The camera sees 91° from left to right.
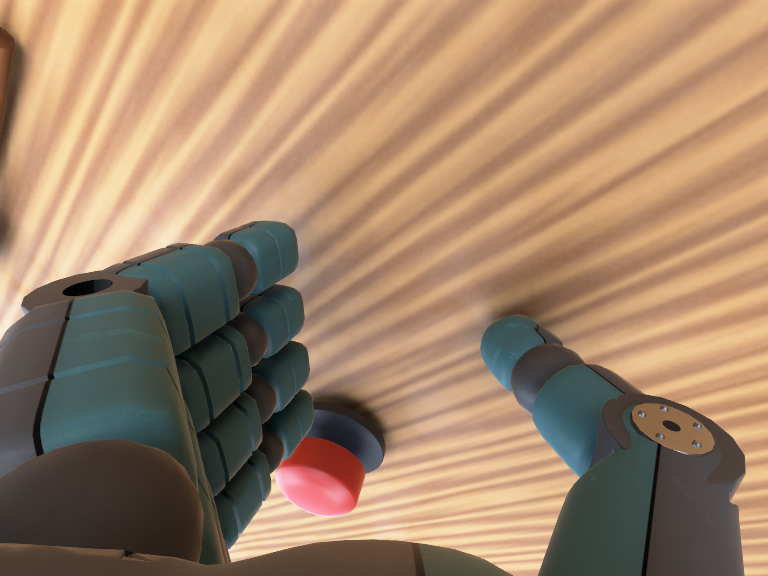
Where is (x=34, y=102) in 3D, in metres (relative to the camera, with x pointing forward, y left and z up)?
(0.180, 0.166, 0.088)

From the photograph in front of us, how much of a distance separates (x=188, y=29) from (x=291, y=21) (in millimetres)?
43

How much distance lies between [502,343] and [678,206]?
0.259ft

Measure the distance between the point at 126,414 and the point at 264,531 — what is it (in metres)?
0.43

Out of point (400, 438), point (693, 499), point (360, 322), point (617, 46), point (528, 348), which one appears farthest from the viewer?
point (400, 438)

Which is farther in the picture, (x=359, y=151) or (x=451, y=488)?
(x=451, y=488)

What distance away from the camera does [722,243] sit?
0.14m

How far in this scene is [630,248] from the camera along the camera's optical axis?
0.15m

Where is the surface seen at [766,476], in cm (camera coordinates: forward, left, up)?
(19.1, -19.3, -9.5)

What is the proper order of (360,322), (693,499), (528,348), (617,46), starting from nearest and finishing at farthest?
(693,499) < (617,46) < (528,348) < (360,322)

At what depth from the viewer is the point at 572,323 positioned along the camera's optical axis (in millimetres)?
171

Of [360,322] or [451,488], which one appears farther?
[451,488]

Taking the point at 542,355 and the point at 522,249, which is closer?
the point at 542,355

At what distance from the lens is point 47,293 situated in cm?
8.8

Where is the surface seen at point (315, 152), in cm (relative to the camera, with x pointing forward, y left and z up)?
(15.8, 2.9, 5.7)

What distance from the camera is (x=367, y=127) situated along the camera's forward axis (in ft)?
0.48

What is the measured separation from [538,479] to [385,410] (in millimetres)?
105

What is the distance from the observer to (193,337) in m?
0.11

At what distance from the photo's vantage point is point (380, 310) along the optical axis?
0.20 metres

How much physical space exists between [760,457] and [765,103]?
171 mm

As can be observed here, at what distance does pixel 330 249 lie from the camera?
18.3 centimetres

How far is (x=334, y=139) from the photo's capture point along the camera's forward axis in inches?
6.03

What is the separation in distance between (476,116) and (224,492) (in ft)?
0.53
